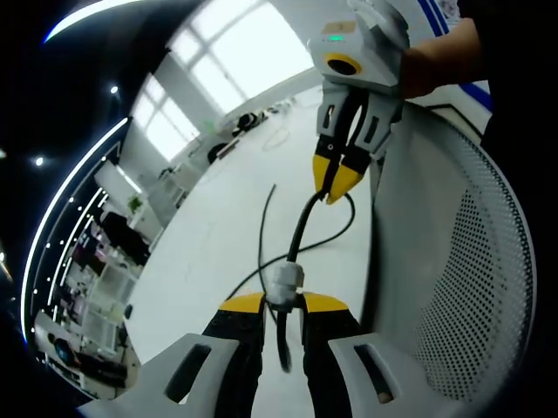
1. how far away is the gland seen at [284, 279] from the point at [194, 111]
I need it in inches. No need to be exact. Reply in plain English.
As the crow flies, the point at [194, 111] to the gland seen at [284, 279] is 125 in.
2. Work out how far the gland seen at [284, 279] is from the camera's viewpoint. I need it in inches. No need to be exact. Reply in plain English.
Seen from the camera, the gland seen at [284, 279] lies at a depth of 4 in.
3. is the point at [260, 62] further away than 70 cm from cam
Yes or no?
Yes
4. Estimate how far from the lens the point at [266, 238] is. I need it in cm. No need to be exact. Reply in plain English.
Relative to the camera, the point at [266, 238] sits at a depth of 48 cm.
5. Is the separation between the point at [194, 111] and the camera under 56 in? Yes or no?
No
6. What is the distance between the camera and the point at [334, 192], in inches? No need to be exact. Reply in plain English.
The distance from the camera to the point at [334, 192] is 7 in.
